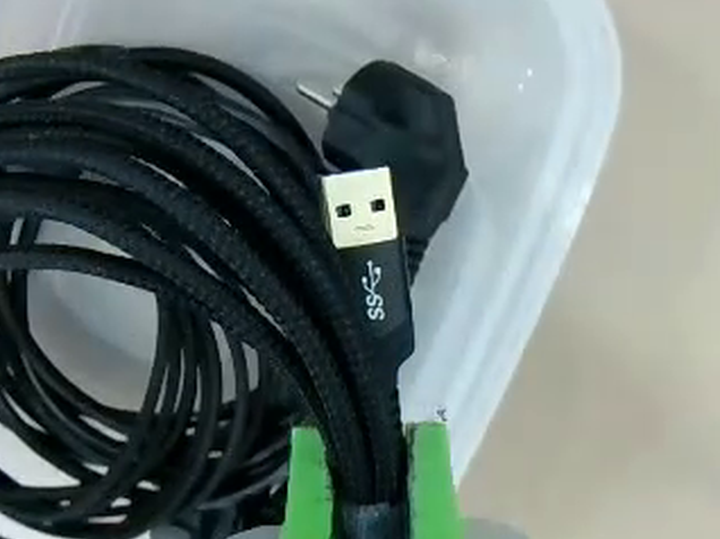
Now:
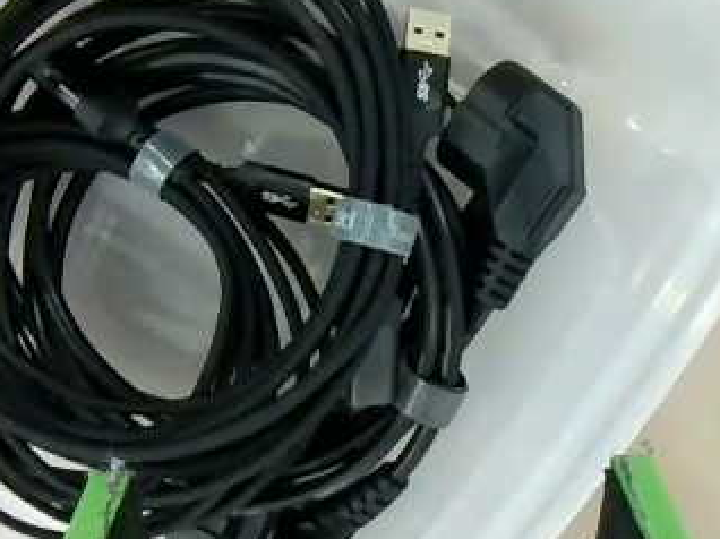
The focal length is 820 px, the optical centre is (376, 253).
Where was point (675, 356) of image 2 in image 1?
[532, 315]
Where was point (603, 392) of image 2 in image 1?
[475, 356]
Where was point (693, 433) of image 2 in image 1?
[644, 385]
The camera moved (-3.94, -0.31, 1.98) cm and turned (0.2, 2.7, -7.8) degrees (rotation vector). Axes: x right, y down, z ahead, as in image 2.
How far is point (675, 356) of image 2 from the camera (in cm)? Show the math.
Same point in image 1: (532, 315)
Lens distortion: too large to triangulate
Depth ≈ 16.7 cm
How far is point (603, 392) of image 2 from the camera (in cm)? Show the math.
Same point in image 1: (475, 356)
Lens distortion: too large to triangulate
Depth ≈ 17.6 cm
